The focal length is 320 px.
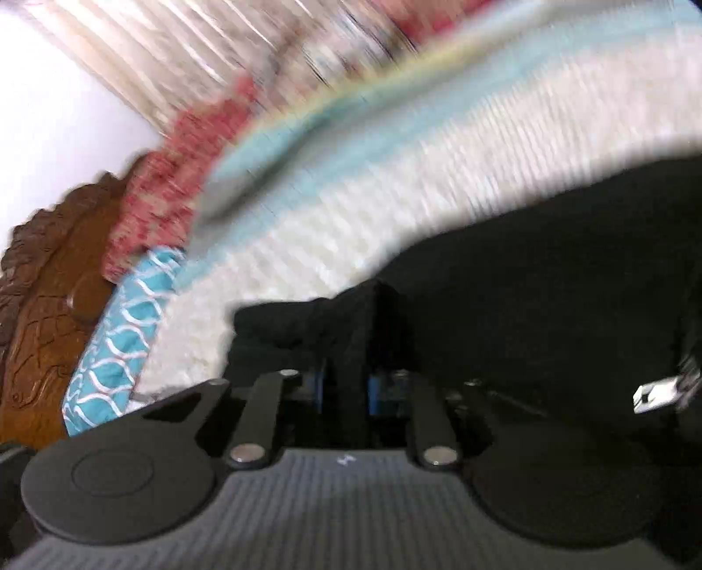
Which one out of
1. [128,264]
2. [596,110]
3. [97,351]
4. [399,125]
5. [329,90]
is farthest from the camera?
[128,264]

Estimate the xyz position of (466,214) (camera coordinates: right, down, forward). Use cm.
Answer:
(7.4, -4.0, 18.7)

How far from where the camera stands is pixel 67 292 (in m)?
0.79

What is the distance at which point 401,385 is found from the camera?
93 millimetres

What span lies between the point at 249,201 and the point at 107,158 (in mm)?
991

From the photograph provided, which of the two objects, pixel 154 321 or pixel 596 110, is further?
pixel 154 321

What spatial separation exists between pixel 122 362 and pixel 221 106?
2.725 ft

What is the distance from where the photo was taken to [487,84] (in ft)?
0.82

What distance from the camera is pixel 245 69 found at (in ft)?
2.71

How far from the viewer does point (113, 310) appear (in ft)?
2.41

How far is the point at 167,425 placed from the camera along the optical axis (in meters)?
0.06

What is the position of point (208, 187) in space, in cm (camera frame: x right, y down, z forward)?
(-35.2, -24.3, 77.4)

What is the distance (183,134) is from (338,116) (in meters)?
0.77

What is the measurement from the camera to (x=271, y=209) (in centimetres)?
48.5

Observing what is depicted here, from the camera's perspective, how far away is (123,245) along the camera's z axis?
34.85 inches

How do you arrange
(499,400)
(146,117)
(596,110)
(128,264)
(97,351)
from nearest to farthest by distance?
(499,400) < (596,110) < (97,351) < (128,264) < (146,117)

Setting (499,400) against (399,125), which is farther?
(399,125)

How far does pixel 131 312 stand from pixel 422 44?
33.22 inches

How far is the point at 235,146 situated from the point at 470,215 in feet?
2.27

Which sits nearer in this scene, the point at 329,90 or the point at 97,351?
the point at 329,90

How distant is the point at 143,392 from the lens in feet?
1.59

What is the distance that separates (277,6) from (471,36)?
0.96 m

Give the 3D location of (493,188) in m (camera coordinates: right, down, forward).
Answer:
(0.091, -0.056, 0.179)
